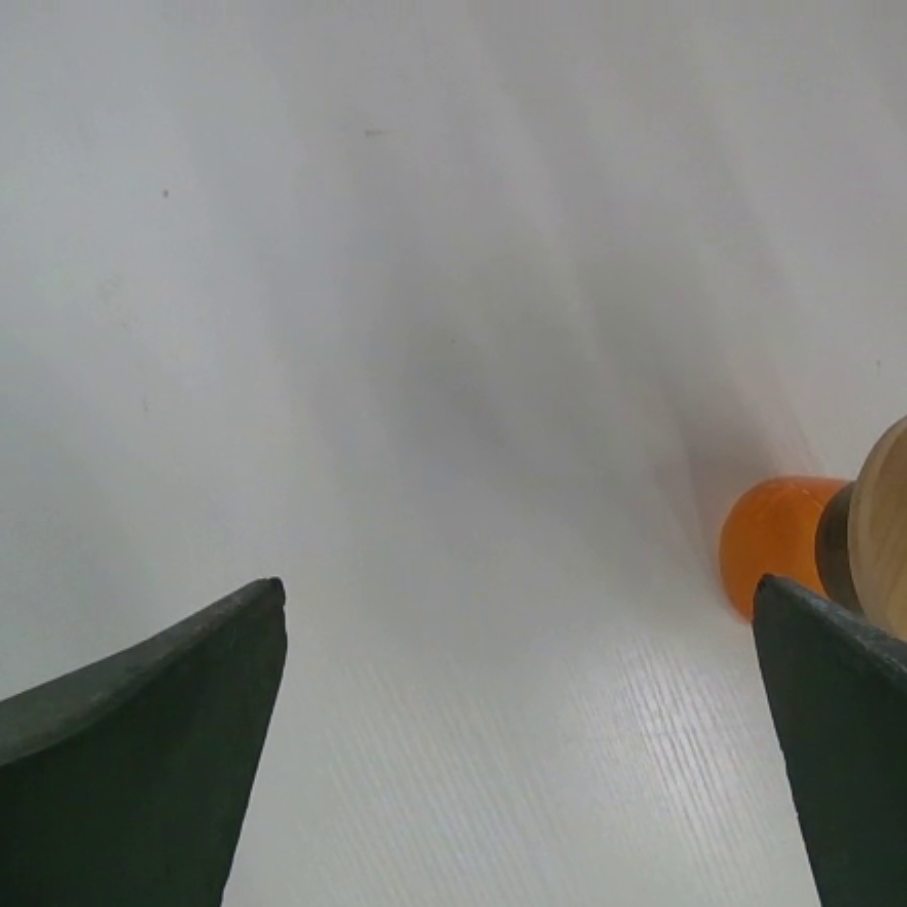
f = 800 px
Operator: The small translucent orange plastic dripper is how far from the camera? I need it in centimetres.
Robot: 39.1 cm
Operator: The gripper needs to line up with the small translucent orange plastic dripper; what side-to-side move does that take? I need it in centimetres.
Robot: 12.1 cm to the right
